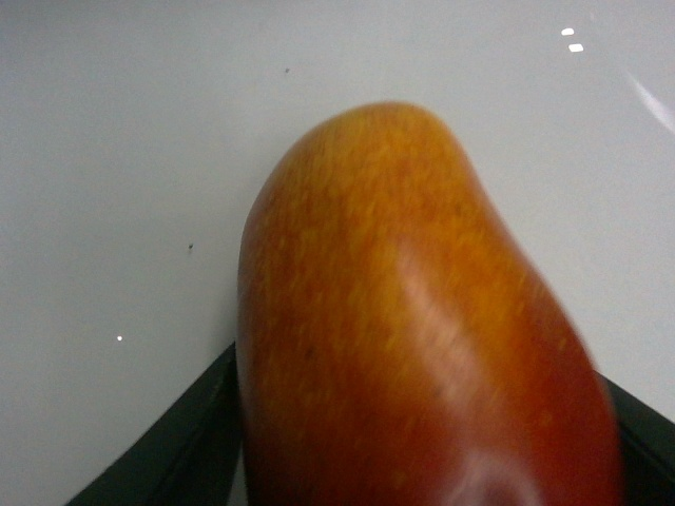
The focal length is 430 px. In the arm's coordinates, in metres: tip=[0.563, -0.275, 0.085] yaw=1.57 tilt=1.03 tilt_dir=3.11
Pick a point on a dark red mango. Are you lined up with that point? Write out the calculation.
Dark red mango: at (411, 328)
Where the gripper would land if lowered vertically: (385, 358)
Gap right in the image ≈ -0.001 m
Gap up in the image ≈ -0.008 m, after correcting for the viewing angle (in raw pixels, the point is above the landing spot)
Image right, in the arm's axes = (cos(yaw), sin(yaw)) = (cos(1.57), sin(1.57)) = (0.001, 1.000)
Image up, in the arm's axes = (-sin(yaw), cos(yaw)) = (-1.000, 0.001)
Move = gap right * image right + gap up * image up = -0.001 * (0.001, 1.000) + (-0.008) * (-1.000, 0.001) = (0.008, -0.001) m
Target = tip + move = (0.563, -0.275) + (0.008, -0.001) = (0.571, -0.276) m
Distance to move = sqrt(0.008^2 + (-0.001)^2) = 0.008 m
Lined up (within 0.02 m)? 0.008 < 0.02, so yes
